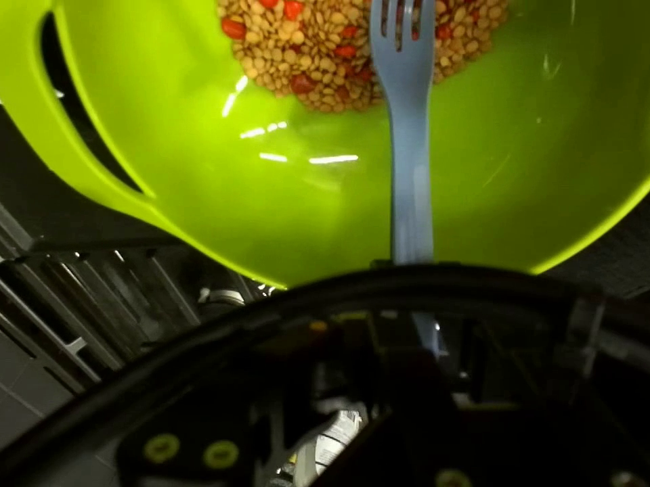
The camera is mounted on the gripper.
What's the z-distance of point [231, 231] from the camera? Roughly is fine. Point [231, 231] sits about 21 cm away.
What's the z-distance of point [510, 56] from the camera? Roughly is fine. Point [510, 56] sits about 20 cm away.
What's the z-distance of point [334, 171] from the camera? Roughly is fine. Point [334, 171] sits about 24 cm away.
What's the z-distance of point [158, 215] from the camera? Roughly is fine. Point [158, 215] sits about 19 cm away.
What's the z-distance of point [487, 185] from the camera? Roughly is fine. Point [487, 185] sits about 21 cm away.
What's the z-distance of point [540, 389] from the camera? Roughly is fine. Point [540, 389] sits about 9 cm away.
